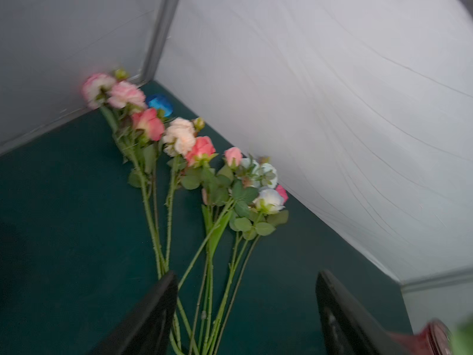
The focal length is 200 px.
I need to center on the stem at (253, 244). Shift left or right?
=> right
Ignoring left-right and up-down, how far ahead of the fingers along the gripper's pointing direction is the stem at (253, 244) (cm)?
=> approx. 28.3 cm
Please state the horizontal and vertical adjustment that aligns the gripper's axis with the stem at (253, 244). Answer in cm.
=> right 1.9 cm / down 26.6 cm
